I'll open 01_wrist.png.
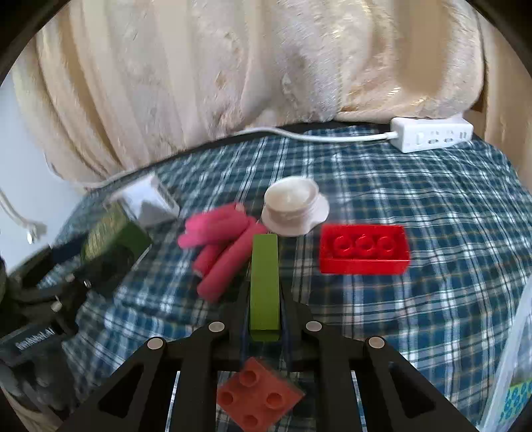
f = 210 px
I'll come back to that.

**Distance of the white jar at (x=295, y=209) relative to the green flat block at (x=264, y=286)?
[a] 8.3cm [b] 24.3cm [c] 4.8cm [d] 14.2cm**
a

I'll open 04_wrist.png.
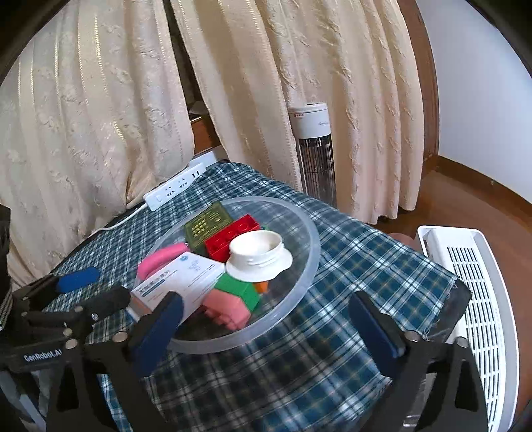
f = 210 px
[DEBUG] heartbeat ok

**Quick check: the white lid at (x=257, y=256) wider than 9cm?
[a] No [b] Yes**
a

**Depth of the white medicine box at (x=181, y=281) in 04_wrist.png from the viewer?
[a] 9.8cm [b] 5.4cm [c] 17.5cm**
c

